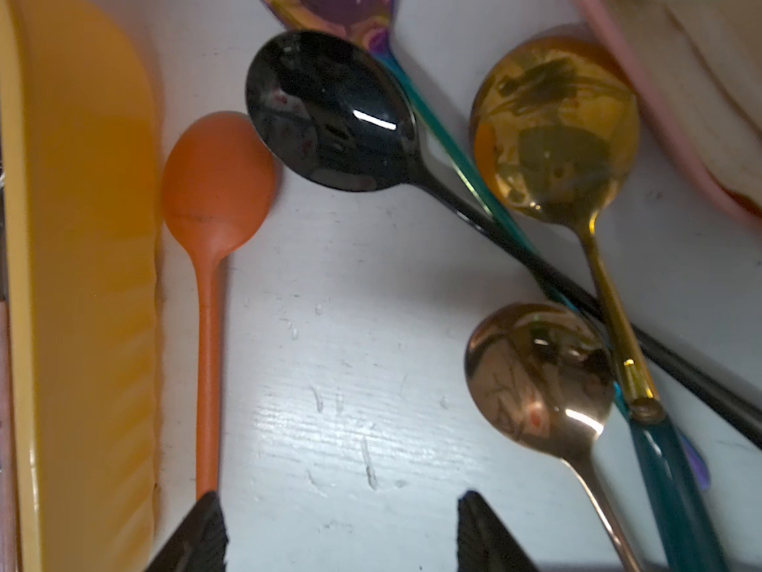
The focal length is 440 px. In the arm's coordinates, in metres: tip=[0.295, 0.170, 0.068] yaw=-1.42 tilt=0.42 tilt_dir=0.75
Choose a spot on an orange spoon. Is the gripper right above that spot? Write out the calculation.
Orange spoon: pixel (217, 180)
Spot straight below the gripper: (375, 402)
Error right in the picture ≈ -0.049 m
Error up in the picture ≈ 0.069 m
Picture right, in the arm's axes = (cos(yaw), sin(yaw)) = (cos(-1.42), sin(-1.42)) = (0.150, -0.989)
Picture up, in the arm's axes = (-sin(yaw), cos(yaw)) = (0.989, 0.150)
Move = error right × picture right + error up × picture up = -0.049 × (0.150, -0.989) + 0.069 × (0.989, 0.150) = (0.061, 0.059) m
New position = tip + move = (0.295, 0.170) + (0.061, 0.059) = (0.356, 0.229) m
Distance to move = √(0.061² + 0.059²) = 0.085 m
Lined up (within 0.02 m)? 0.085 ≥ 0.02, so no
